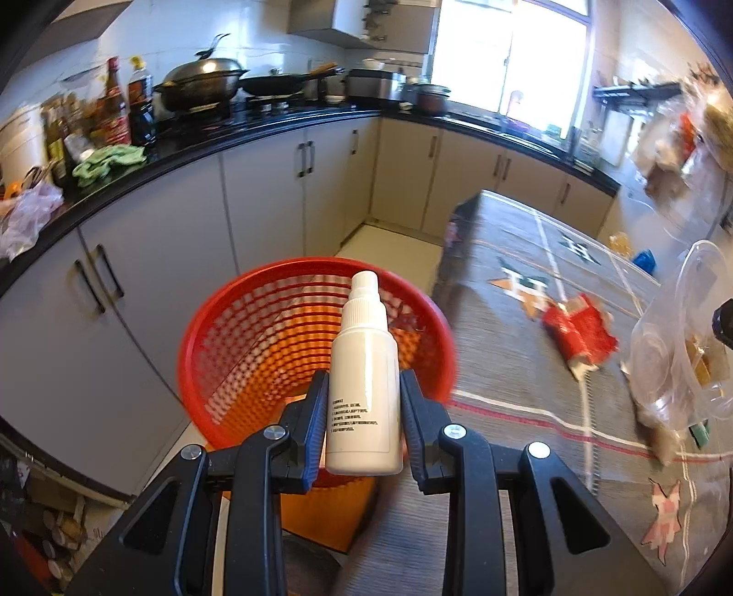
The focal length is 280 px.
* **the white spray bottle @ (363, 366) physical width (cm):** 2.8
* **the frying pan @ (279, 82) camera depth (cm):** 83.1
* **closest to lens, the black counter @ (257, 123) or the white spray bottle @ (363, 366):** white spray bottle
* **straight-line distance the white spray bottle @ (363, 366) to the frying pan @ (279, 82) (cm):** 121.7
